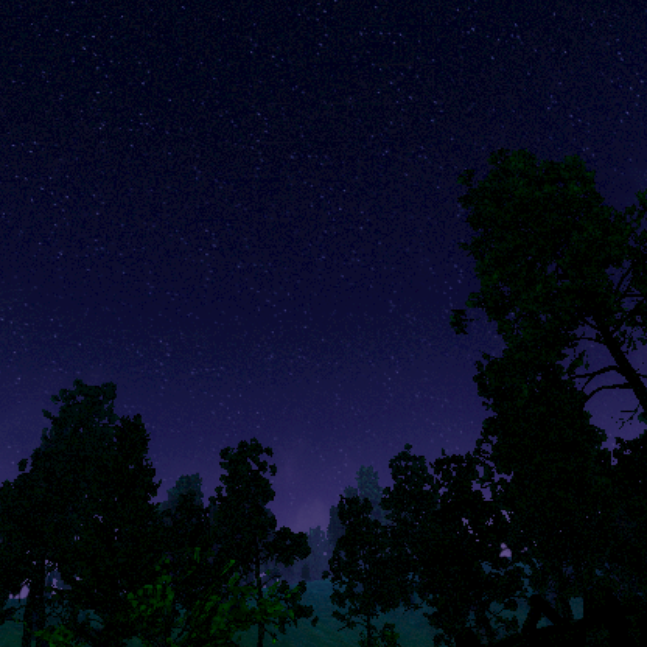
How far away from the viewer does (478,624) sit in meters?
34.7

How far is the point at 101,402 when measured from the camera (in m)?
65.5

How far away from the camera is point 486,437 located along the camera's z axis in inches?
1942

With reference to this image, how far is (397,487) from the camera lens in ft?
186
